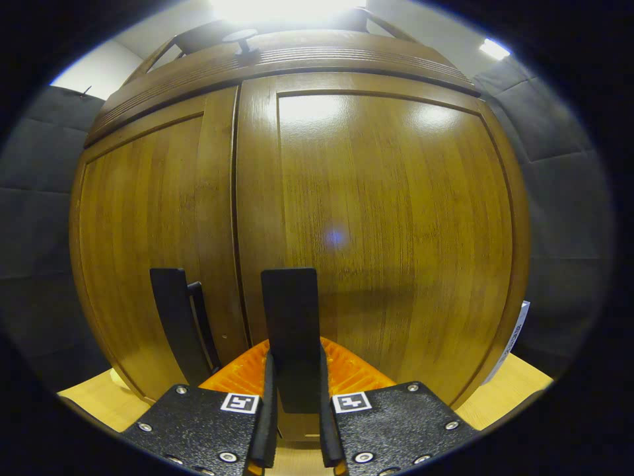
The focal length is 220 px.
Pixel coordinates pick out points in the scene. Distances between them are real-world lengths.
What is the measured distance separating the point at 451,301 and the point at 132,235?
11.44 inches

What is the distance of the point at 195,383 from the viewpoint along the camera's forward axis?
0.353ft

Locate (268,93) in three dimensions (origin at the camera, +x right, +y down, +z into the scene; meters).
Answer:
(-0.038, -0.145, 0.142)

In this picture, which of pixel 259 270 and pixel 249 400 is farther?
pixel 259 270

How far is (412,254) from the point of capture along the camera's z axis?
0.472ft

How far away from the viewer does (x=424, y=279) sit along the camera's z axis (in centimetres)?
14.4

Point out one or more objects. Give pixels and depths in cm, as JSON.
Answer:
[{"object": "dark vertical handle", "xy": [290, 330], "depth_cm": 11.0}, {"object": "shoe cabinet", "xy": [296, 165], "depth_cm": 14.3}]

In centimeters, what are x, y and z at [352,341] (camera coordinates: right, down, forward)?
(2.9, 9.0, 14.5)

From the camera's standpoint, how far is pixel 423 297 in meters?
0.14

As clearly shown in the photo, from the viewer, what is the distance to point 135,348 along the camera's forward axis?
14.1 cm

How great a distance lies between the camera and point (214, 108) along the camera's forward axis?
0.467 feet

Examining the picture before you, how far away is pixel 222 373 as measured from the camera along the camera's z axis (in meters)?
0.08

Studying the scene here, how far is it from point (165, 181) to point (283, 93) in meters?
0.14

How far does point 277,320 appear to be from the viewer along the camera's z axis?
109 mm

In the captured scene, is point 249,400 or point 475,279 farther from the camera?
point 475,279

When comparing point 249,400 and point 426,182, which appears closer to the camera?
point 249,400

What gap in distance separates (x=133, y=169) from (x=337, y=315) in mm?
242

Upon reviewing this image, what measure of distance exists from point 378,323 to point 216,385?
121mm
